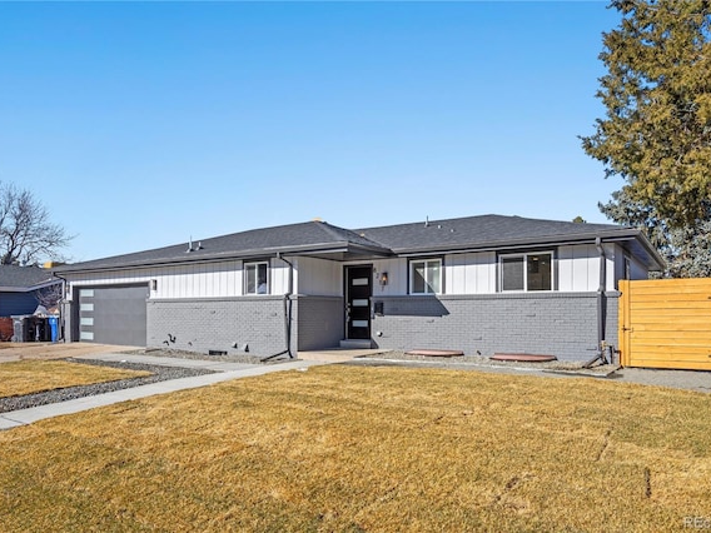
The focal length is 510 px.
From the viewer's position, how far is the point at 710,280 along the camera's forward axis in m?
10.4

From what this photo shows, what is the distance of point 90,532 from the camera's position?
378cm

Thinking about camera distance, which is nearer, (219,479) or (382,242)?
(219,479)

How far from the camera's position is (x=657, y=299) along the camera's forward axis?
10.8 m

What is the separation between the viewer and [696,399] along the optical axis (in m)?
7.42

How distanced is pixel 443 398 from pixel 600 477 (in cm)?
332

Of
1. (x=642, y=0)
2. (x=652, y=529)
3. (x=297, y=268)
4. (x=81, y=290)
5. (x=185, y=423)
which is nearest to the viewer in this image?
(x=652, y=529)

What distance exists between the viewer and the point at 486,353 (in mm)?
12868

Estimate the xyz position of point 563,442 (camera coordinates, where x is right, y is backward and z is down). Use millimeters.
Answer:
(2184, -5358, 1843)

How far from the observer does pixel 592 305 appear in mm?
11535

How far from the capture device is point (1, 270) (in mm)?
26435

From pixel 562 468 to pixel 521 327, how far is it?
8160mm

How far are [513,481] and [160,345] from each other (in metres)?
15.1

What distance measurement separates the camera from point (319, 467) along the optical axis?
4834 millimetres

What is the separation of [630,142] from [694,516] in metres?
7.85

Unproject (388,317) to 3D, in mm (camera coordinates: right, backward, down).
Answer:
(939, -14556, 1436)

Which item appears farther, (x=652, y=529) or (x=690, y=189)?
(x=690, y=189)

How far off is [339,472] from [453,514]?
127 centimetres

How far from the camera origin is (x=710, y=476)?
4.30 m

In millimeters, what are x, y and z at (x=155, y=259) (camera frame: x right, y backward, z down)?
(-6603, -17146, -226)

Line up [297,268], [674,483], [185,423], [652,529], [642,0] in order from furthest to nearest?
[297,268], [642,0], [185,423], [674,483], [652,529]

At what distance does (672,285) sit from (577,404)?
17.5 ft
